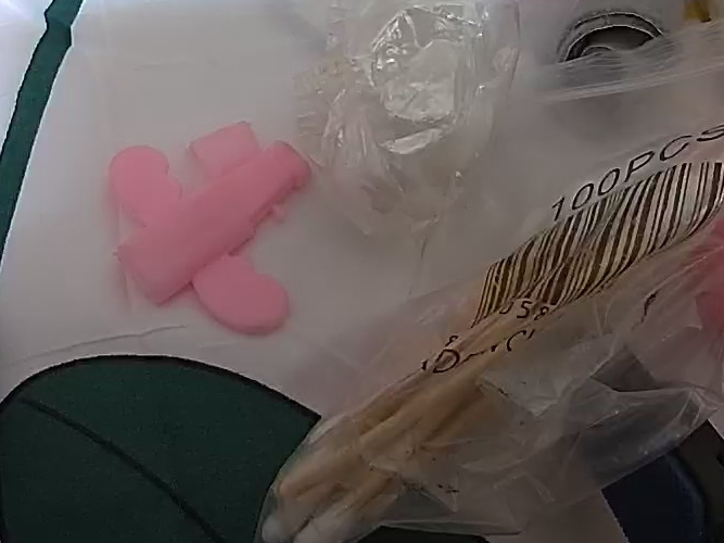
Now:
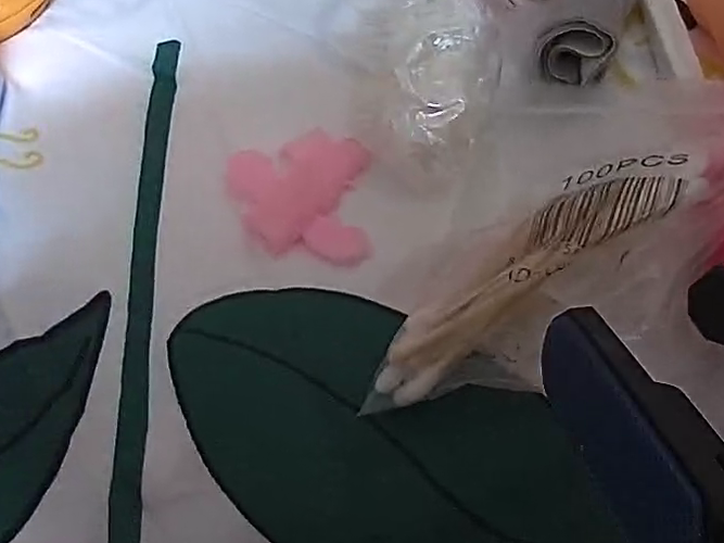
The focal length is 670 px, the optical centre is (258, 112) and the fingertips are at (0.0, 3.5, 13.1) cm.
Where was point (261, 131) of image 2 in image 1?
[165, 118]
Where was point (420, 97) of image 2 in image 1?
[388, 103]
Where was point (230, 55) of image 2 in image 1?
[149, 5]
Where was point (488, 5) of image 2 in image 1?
out of view
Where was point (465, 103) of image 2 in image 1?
[453, 121]
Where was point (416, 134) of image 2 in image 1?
[373, 159]
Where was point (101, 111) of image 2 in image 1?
out of view
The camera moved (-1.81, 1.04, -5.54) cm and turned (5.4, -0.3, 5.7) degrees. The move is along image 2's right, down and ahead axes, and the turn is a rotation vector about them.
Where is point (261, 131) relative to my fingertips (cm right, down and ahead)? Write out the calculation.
In image 1: (165, 118)
Lens distortion: small
With the camera's turn undone = (165, 118) rotated by (-5.4, 0.3, -5.7) degrees = (172, 190)
Shift in x = 172 − 261 = -89 px
Pixels from centre = 172 − 258 = -86 px
Depth = (focal length × move right − pixels from centre × move ahead) / shift = (670 × (-1.81) − (-86) × (-5.54)) / (-89) = (-1212.7 − 476.44) / (-89) = -1689.14 / (-89) = 19.0 cm
Right of the camera = (x − centre x) × depth / focal length = (261 − 258) × 19.0 / 670 = 0.1 cm
Down from the camera = (y − centre y) × depth / focal length = (131 − 112) × 19.0 / 670 = 0.5 cm
Offset = (right, down, depth) − fingertips = (0.1, 0.5, 19.0) − (0.0, 3.5, 13.1) = (0.1, -3.0, 5.9) cm
Between the fingers? no
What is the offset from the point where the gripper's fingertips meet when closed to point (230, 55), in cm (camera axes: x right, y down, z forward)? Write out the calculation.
In image 1: (149, 5)
Lens distortion: small
With the camera's turn undone = (149, 5) rotated by (-5.4, 0.3, -5.7) degrees = (147, 80)
Shift in x = 147 − 230 = -83 px
Pixels from centre = 147 − 258 = -111 px
Depth = (focal length × move right − pixels from centre × move ahead) / shift = (670 × (-1.81) − (-111) × (-5.54)) / (-83) = (-1212.7 − 614.94) / (-83) = -1827.64 / (-83) = 22.0 cm
Right of the camera = (x − centre x) × depth / focal length = (230 − 258) × 22.0 / 670 = -0.9 cm
Down from the camera = (y − centre y) × depth / focal length = (55 − 112) × 22.0 / 670 = -1.9 cm
Offset = (right, down, depth) − fingertips = (-0.9, -1.9, 22.0) − (0.0, 3.5, 13.1) = (-0.9, -5.4, 8.9) cm
Between the fingers? no
